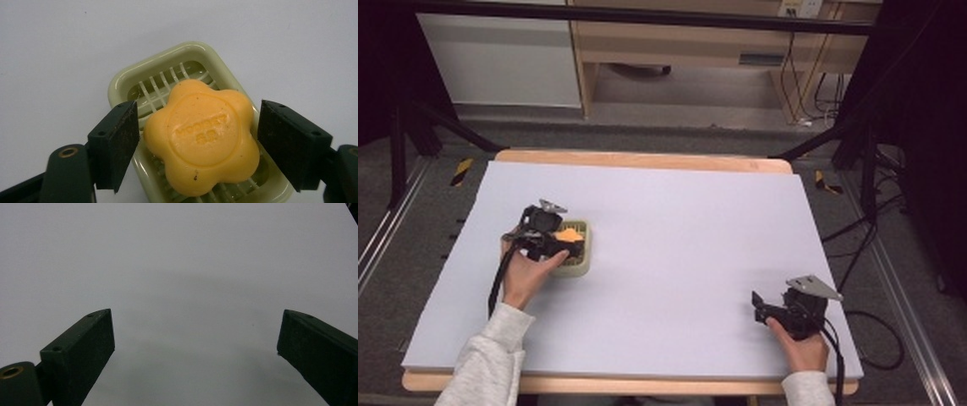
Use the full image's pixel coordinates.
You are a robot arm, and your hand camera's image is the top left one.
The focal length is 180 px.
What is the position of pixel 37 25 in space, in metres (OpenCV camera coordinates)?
(-0.150, -0.081, 0.192)

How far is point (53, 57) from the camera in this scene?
0.177 m

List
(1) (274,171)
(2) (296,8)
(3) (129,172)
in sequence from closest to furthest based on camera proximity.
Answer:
(1) (274,171) → (3) (129,172) → (2) (296,8)

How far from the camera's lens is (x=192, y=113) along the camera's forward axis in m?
0.097

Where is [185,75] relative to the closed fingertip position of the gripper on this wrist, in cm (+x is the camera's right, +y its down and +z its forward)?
(-0.4, -2.9, 3.4)

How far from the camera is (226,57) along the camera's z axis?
17.2 centimetres

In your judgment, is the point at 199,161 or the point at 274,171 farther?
the point at 274,171

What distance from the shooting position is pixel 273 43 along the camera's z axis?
6.92 inches

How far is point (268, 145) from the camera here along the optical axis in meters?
0.088

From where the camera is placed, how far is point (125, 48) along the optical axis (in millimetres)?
179

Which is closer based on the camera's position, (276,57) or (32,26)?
(276,57)

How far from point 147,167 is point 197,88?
5.8 cm

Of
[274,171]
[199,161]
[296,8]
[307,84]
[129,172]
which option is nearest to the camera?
[199,161]

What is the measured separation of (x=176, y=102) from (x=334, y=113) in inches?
5.65

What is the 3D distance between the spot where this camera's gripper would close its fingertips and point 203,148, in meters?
0.027

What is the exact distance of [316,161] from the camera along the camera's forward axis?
0.216 feet

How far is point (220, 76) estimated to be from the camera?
13.2cm

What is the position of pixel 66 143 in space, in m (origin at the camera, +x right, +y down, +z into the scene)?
(-0.091, 0.033, 0.146)

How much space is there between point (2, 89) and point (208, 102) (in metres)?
0.190

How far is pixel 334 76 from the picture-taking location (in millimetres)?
161

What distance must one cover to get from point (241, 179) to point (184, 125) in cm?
4.1

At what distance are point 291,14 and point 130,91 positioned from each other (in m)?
0.182

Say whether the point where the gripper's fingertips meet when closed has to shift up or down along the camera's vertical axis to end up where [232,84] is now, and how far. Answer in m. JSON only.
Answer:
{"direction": "up", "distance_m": 0.020}

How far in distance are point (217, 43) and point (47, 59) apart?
165 mm

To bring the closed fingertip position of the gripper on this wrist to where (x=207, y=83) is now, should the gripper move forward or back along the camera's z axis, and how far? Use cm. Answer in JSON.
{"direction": "forward", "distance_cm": 3.0}

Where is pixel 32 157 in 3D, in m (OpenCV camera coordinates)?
(-0.115, 0.044, 0.143)

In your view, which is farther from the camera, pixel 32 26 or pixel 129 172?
pixel 32 26
